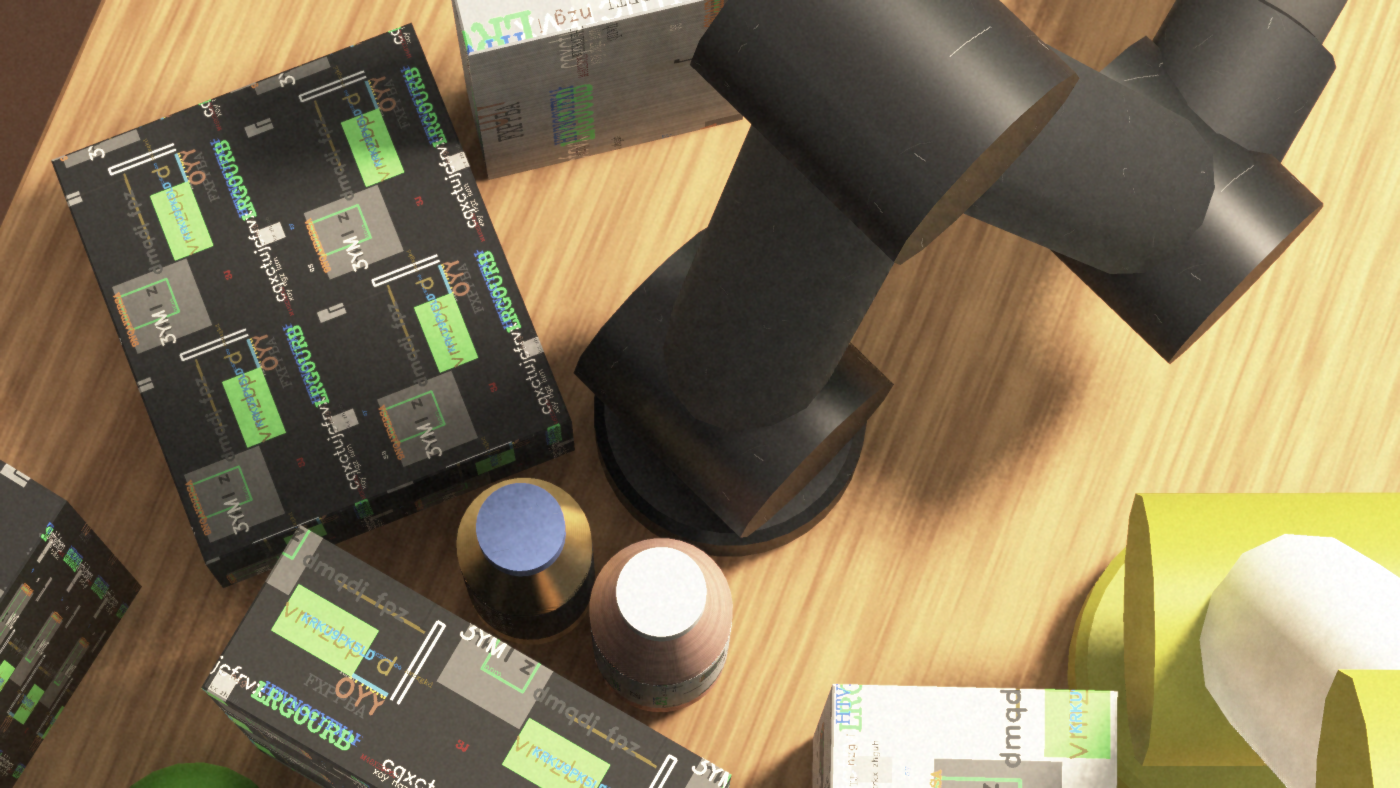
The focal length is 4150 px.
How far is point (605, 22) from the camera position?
1.381 metres

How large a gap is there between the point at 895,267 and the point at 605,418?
130mm

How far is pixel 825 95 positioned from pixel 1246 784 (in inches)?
16.64

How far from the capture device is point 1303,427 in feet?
5.046

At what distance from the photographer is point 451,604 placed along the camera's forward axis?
152.2cm

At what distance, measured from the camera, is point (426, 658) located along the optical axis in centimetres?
131.4

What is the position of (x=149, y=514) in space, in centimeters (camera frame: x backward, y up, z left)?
(-152.7, -4.4, 20.3)

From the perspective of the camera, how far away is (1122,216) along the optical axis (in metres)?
1.309

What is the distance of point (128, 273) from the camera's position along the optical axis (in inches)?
58.28

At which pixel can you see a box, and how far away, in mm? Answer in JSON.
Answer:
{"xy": [315, 304], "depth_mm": 1479}

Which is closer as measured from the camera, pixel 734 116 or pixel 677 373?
pixel 677 373

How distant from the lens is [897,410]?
1.538 meters

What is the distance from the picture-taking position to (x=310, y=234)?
148.4 cm

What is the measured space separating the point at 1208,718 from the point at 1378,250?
273 millimetres

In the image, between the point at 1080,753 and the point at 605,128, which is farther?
the point at 605,128

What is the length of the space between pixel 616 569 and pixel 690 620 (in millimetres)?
45

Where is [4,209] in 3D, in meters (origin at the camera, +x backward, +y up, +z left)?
(-2.195, 0.098, 0.368)
